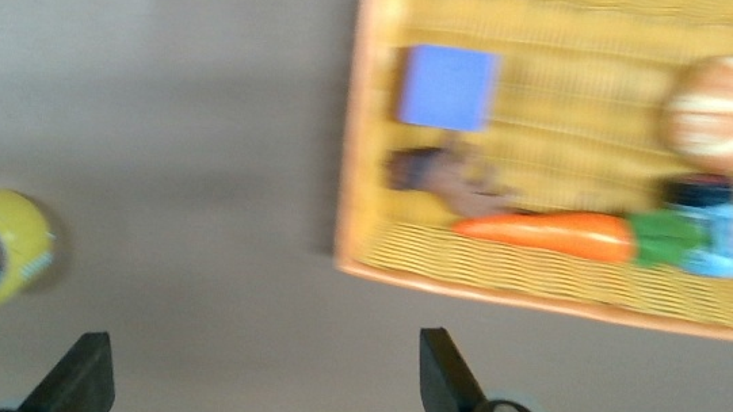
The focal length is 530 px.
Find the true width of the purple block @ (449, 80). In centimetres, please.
6.6 cm
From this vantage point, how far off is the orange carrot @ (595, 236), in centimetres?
44.1 cm
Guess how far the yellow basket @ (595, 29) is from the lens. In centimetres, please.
44.0 cm
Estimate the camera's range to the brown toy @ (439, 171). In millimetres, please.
448 mm
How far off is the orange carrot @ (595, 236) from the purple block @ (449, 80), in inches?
7.5 in
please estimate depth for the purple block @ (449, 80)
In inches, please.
15.8 in
